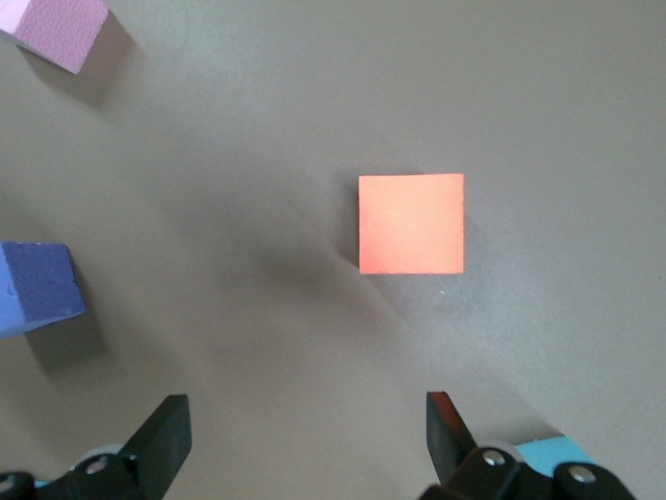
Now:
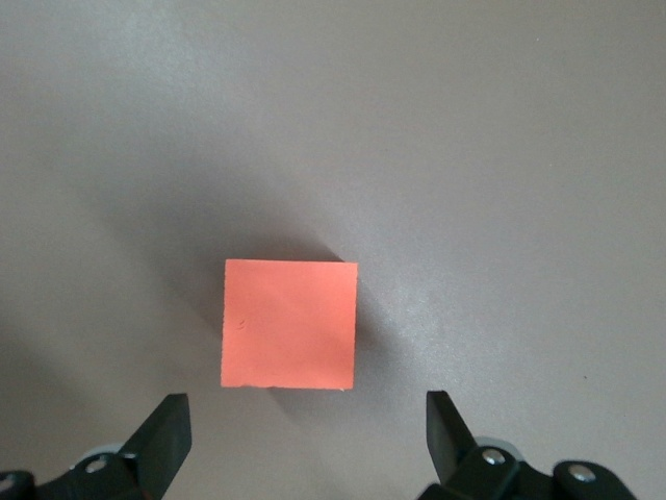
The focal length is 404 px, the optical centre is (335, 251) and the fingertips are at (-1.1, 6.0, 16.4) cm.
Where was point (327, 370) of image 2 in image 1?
[442, 258]
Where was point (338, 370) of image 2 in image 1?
[451, 258]
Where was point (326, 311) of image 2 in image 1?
[439, 212]
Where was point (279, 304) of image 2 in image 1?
[402, 208]
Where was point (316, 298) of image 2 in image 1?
[431, 202]
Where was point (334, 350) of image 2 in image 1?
[447, 242]
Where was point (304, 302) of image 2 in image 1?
[421, 206]
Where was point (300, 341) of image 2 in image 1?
[419, 236]
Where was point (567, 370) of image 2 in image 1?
[642, 269]
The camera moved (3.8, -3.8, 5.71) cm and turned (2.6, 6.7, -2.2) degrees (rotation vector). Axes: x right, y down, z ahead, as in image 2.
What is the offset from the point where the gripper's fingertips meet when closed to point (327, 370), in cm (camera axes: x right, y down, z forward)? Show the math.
Match in image 1: (442, 258)
Lens distortion: small
Corrected for the turn = (442, 258) rotated by (-2.6, -6.7, 2.2) degrees = (392, 279)
Parallax in y = 279 - 370 = -91 px
Pixels from centre = 279 - 251 = 28 px
Depth = (focal length · move down - pixels from centre · move ahead) / parallax = (404 · (-3.8) - 28 · 5.71) / (-91) = (-1535.2 - 159.88) / (-91) = -1695.08 / (-91) = 18.6 cm
Right of the camera = (x - centre x) · depth / focal length = (327 - 335) · 18.6 / 404 = -0.4 cm
Down from the camera = (y - centre y) · depth / focal length = (370 - 251) · 18.6 / 404 = 5.5 cm
From the fingertips = (right, down, depth) - fingertips = (-0.4, 5.5, 18.6) - (-1.1, 6.0, 16.4) = (0.7, -0.5, 2.2) cm
If I closed now, would that point be between the fingertips? no
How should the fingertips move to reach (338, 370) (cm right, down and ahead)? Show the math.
Match in image 1: (451, 258)
Lens distortion: small
Corrected for the turn = (451, 258) rotated by (-2.6, -6.7, 2.2) degrees = (401, 279)
Parallax in y = 279 - 370 = -91 px
Pixels from centre = 279 - 251 = 28 px
Depth = (focal length · move down - pixels from centre · move ahead) / parallax = (404 · (-3.8) - 28 · 5.71) / (-91) = (-1535.2 - 159.88) / (-91) = -1695.08 / (-91) = 18.6 cm
Right of the camera = (x - centre x) · depth / focal length = (338 - 335) · 18.6 / 404 = 0.1 cm
Down from the camera = (y - centre y) · depth / focal length = (370 - 251) · 18.6 / 404 = 5.5 cm
From the fingertips = (right, down, depth) - fingertips = (0.1, 5.5, 18.6) - (-1.1, 6.0, 16.4) = (1.2, -0.5, 2.2) cm
If I closed now, would that point be between the fingertips? no
